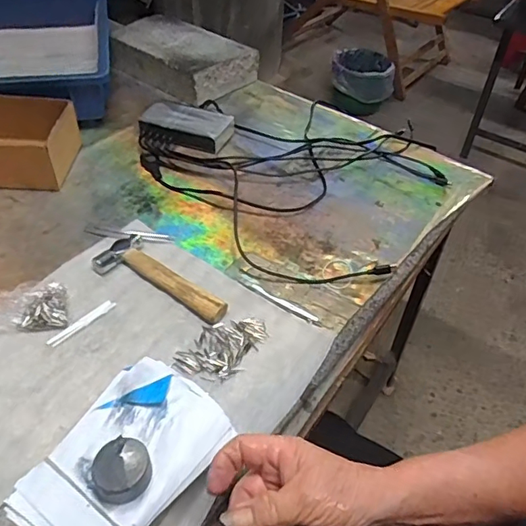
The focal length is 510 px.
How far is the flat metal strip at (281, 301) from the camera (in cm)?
55.9
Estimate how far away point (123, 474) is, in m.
0.354
